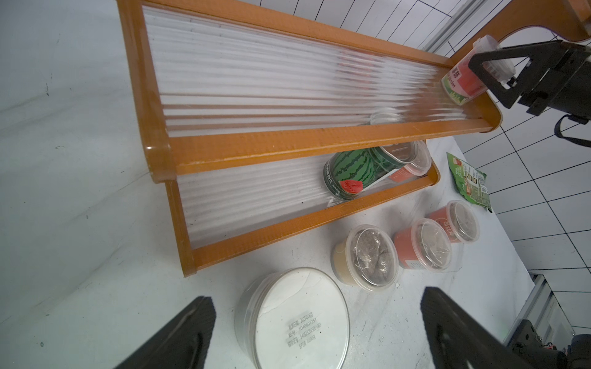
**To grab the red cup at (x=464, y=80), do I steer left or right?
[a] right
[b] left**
a

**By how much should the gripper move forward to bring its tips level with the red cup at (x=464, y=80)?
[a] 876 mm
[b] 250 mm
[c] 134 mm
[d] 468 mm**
b

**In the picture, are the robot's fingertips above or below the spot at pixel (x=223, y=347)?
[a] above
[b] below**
a

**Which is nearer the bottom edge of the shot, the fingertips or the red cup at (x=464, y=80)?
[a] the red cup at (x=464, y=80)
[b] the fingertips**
b

